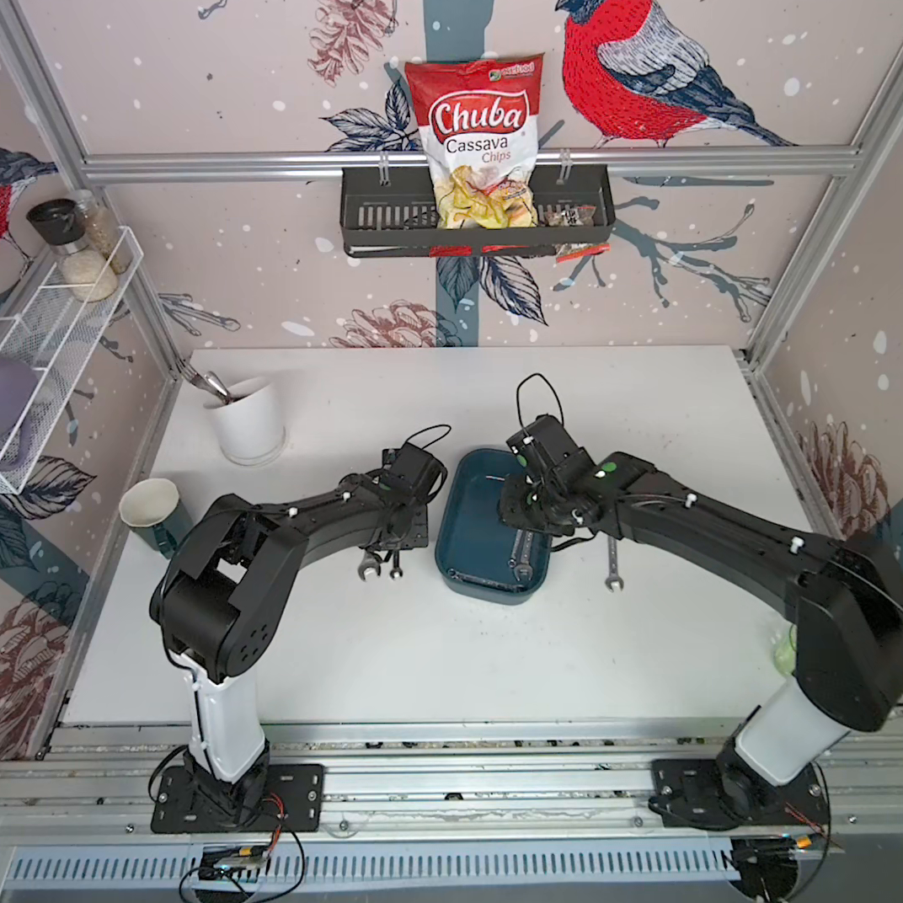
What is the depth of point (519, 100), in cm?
81.6
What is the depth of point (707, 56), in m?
0.866
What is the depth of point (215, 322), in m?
1.217
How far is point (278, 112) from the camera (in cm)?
92.2
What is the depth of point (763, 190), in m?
1.029
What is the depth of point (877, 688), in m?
0.450
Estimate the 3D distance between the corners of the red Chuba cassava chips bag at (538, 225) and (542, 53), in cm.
21.9
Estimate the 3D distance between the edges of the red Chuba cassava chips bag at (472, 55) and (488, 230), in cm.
22.2
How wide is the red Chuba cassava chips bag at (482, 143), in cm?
16.0
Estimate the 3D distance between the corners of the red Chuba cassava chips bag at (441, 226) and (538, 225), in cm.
14.1
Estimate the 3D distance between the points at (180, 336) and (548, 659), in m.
0.920
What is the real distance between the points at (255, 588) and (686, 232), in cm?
96.0
